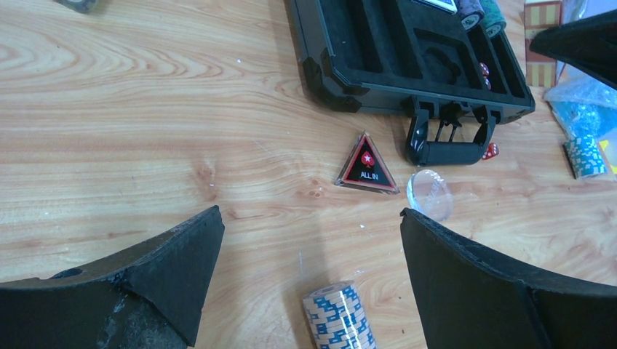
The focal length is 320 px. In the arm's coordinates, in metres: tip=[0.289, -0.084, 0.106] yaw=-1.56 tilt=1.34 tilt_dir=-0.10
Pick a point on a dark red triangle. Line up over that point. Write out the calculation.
Dark red triangle: at (365, 174)
Going straight down, the gripper lands at: (252, 250)
Offset right in the picture ~ 0.099 m
Offset up in the picture ~ 0.078 m
Picture right, in the arm's axes = (cos(yaw), sin(yaw)) = (cos(-1.56), sin(-1.56)) = (0.011, -1.000)
Picture up, in the arm's axes = (-sin(yaw), cos(yaw)) = (1.000, 0.011)
Move = offset right * picture right + offset up * picture up = 0.099 * (0.011, -1.000) + 0.078 * (1.000, 0.011) = (0.079, -0.098) m
New position = tip + move = (0.289, -0.084) + (0.079, -0.098) = (0.368, -0.182) m
Length of the move = sqrt(0.079**2 + (-0.098)**2) = 0.126 m
Already lined up (within 0.02 m)? 0.126 >= 0.02, so no
